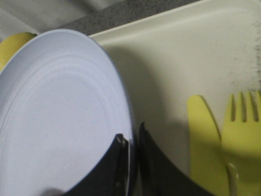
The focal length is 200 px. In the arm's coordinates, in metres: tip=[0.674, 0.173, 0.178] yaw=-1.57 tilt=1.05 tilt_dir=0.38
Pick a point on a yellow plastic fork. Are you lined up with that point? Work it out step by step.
Yellow plastic fork: pixel (242, 134)
Spot straight below the gripper: (162, 161)
Offset right in the picture ≈ 0.054 m
Offset up in the picture ≈ 0.006 m
Picture right, in the arm's axes = (cos(yaw), sin(yaw)) = (cos(-1.57), sin(-1.57)) = (0.001, -1.000)
Picture up, in the arm's axes = (-sin(yaw), cos(yaw)) = (1.000, 0.001)
Move = offset right × picture right + offset up × picture up = 0.054 × (0.001, -1.000) + 0.006 × (1.000, 0.001) = (0.006, -0.054) m
New position = tip + move = (0.674, 0.173) + (0.006, -0.054) = (0.680, 0.119) m
Length of the move = √(0.006² + (-0.054)²) = 0.054 m
Lined up (within 0.02 m)? 0.054 ≥ 0.02, so no
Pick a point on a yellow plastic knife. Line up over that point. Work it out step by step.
Yellow plastic knife: pixel (203, 138)
Spot straight below the gripper: (162, 161)
Offset right in the picture ≈ 0.031 m
Offset up in the picture ≈ 0.010 m
Picture right, in the arm's axes = (cos(yaw), sin(yaw)) = (cos(-1.57), sin(-1.57)) = (0.001, -1.000)
Picture up, in the arm's axes = (-sin(yaw), cos(yaw)) = (1.000, 0.001)
Move = offset right × picture right + offset up × picture up = 0.031 × (0.001, -1.000) + 0.010 × (1.000, 0.001) = (0.010, -0.031) m
New position = tip + move = (0.674, 0.173) + (0.010, -0.031) = (0.684, 0.142) m
Length of the move = √(0.010² + (-0.031)²) = 0.033 m
Lined up before moving (within 0.02 m)? 0.033 ≥ 0.02, so no
